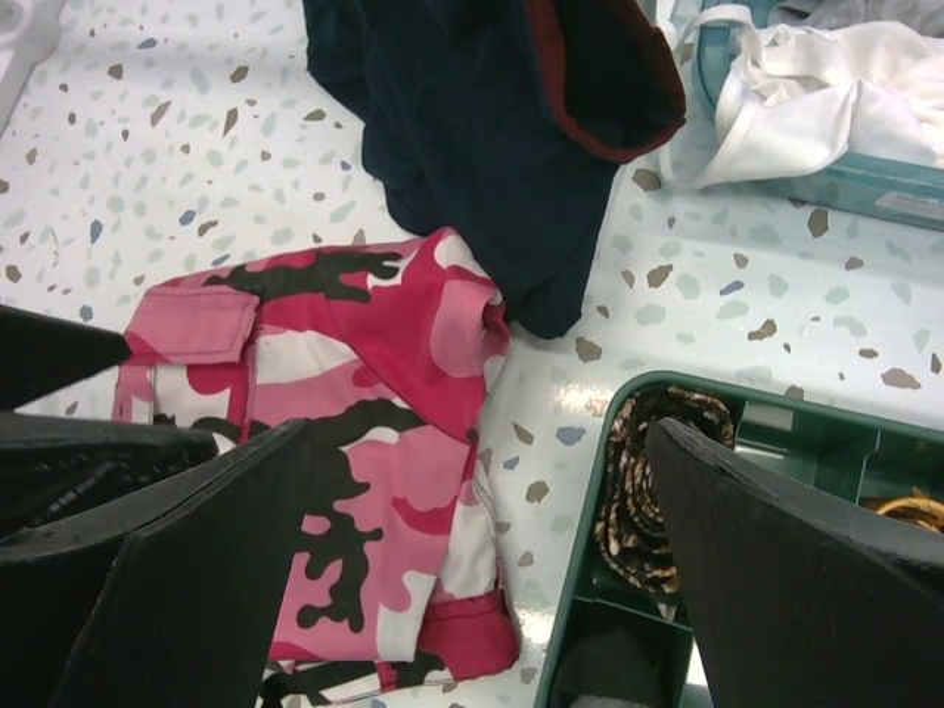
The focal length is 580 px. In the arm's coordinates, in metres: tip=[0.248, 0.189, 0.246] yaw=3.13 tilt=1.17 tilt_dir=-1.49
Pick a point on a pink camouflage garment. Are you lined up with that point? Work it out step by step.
Pink camouflage garment: at (378, 342)
Spot straight below the gripper: (563, 491)
Offset right in the picture ≈ -0.110 m
Offset up in the picture ≈ 0.092 m
Picture right, in the arm's axes = (cos(yaw), sin(yaw)) = (cos(3.13), sin(3.13)) = (-1.000, 0.012)
Picture up, in the arm's axes = (-sin(yaw), cos(yaw)) = (-0.012, -1.000)
Move = offset right · picture right + offset up · picture up = -0.110 · (-1.000, 0.012) + 0.092 · (-0.012, -1.000) = (0.109, -0.093) m
Goal = tip + move = (0.248, 0.189) + (0.109, -0.093) = (0.357, 0.096) m
Length of the move = √(0.109² + (-0.093)²) = 0.143 m
Lined up (within 0.02 m)? 0.143 ≥ 0.02, so no
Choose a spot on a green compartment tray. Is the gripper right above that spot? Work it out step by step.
Green compartment tray: at (853, 456)
Spot straight below the gripper: (563, 491)
Offset right in the picture ≈ 0.151 m
Offset up in the picture ≈ 0.012 m
Picture right, in the arm's axes = (cos(yaw), sin(yaw)) = (cos(3.13), sin(3.13)) = (-1.000, 0.012)
Picture up, in the arm's axes = (-sin(yaw), cos(yaw)) = (-0.012, -1.000)
Move = offset right · picture right + offset up · picture up = 0.151 · (-1.000, 0.012) + 0.012 · (-0.012, -1.000) = (-0.151, -0.010) m
Goal = tip + move = (0.248, 0.189) + (-0.151, -0.010) = (0.097, 0.179) m
Length of the move = √((-0.151)² + (-0.010)²) = 0.151 m
Lined up (within 0.02 m)? 0.151 ≥ 0.02, so no
